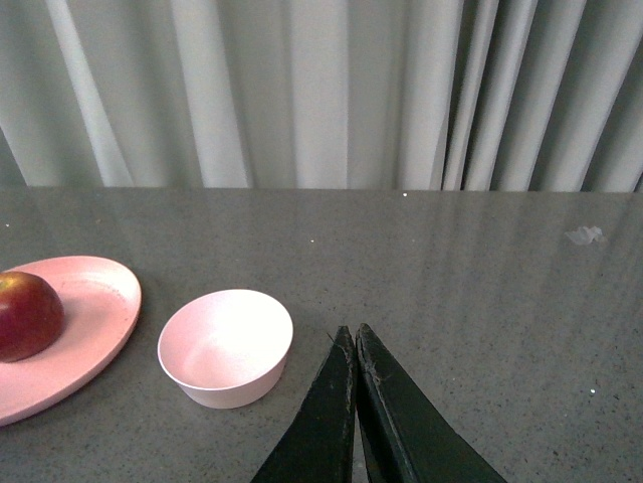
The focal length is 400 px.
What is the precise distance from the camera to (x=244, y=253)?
0.555 meters

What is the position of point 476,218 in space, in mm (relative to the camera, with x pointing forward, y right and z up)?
(637, 247, 44)

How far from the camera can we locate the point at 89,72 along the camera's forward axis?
61.0 centimetres

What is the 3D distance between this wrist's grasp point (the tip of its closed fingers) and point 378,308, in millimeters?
366

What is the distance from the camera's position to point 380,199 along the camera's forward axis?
69.9cm

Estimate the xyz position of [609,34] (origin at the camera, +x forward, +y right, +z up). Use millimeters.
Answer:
(556, 403, 296)

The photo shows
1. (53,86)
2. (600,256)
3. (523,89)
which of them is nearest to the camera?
(600,256)

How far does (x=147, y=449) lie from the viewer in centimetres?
31.9

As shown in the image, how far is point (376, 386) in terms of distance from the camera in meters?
0.076

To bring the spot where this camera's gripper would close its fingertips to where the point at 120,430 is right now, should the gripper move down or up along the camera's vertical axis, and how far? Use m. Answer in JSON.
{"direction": "down", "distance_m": 0.132}

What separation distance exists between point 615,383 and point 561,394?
0.059 meters

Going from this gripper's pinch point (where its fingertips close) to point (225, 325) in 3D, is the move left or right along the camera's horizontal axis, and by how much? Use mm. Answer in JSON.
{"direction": "left", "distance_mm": 109}

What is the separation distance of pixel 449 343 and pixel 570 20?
0.473m

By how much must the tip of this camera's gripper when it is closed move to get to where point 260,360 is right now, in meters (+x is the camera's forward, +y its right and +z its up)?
(0.290, -0.067, -0.089)

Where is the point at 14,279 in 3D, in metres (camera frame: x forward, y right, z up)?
(0.383, -0.297, -0.032)

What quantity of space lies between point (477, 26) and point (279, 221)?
396mm

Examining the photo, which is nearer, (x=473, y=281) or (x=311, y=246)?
(x=473, y=281)

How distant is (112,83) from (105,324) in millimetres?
408

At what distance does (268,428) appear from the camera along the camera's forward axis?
13.16 inches

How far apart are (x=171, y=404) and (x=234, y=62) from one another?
0.511 metres

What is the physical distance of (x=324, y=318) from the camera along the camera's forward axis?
0.444 meters

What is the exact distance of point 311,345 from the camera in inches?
16.22

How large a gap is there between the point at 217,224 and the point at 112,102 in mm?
270

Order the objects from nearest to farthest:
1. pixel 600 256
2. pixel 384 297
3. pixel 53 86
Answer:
1. pixel 384 297
2. pixel 600 256
3. pixel 53 86

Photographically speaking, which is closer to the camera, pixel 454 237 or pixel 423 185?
pixel 454 237

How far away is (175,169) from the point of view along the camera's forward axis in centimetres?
75.1
